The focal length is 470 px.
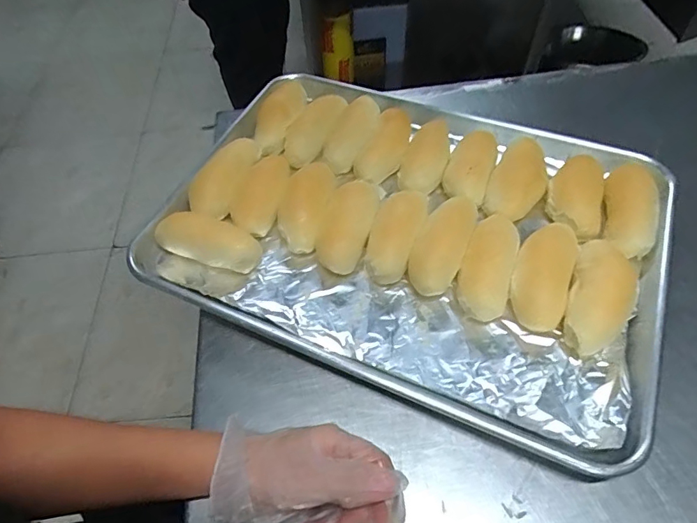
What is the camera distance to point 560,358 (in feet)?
1.269

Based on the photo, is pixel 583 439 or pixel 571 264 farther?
pixel 571 264

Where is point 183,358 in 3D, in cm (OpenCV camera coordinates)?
(-52.8, 31.1, 147.6)

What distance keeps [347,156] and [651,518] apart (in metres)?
0.390

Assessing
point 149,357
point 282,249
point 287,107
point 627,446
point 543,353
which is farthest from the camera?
point 149,357

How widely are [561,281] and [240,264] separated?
0.913ft

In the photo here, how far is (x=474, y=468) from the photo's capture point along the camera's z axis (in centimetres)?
34.4

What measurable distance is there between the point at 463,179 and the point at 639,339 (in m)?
0.202

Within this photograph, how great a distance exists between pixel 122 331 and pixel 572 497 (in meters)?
1.449

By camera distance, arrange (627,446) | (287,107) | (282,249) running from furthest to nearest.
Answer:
(287,107), (282,249), (627,446)

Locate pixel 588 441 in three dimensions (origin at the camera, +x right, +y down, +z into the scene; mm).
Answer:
(168, 126, 337)

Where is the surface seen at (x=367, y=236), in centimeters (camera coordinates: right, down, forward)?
(1.7, -2.3, 43.5)

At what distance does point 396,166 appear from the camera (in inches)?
19.56

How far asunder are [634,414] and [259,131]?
43.6cm

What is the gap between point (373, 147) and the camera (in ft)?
1.603

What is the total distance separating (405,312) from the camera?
41.4 centimetres

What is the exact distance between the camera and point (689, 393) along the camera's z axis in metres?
0.373

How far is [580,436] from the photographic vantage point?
34.1cm

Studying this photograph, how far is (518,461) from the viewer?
34.6cm

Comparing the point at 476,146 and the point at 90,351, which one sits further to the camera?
the point at 90,351

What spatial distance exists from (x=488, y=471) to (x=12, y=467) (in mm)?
323

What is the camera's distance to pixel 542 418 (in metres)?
0.352
